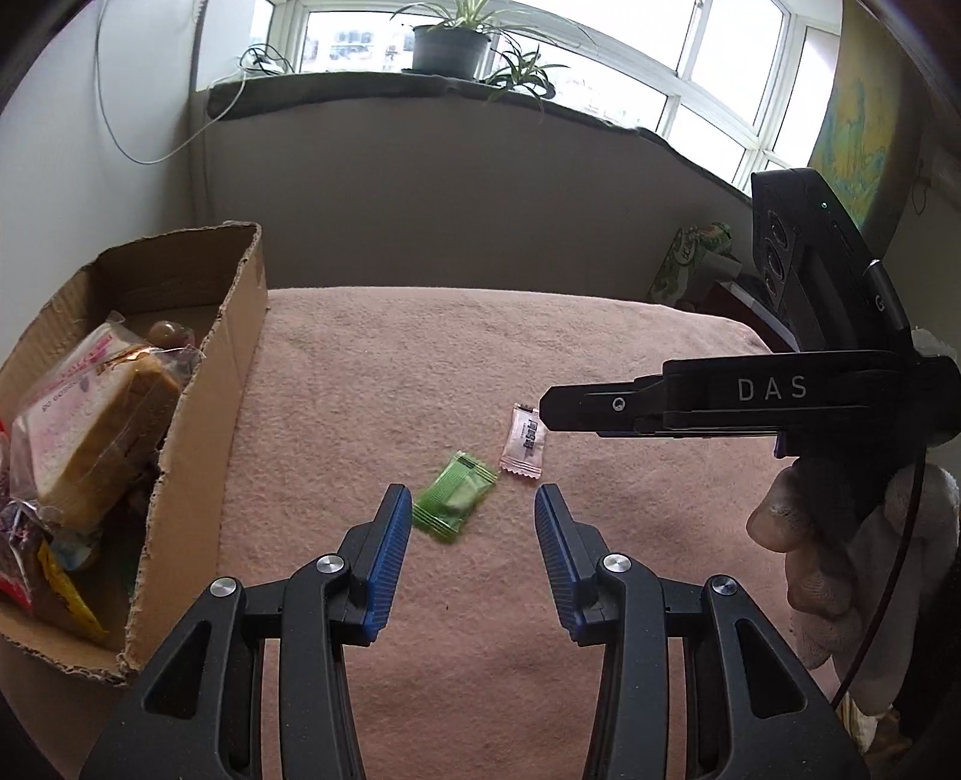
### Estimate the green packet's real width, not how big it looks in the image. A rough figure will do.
about 0.02 meters

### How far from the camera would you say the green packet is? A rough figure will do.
about 0.16 meters

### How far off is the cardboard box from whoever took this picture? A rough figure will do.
about 0.21 meters

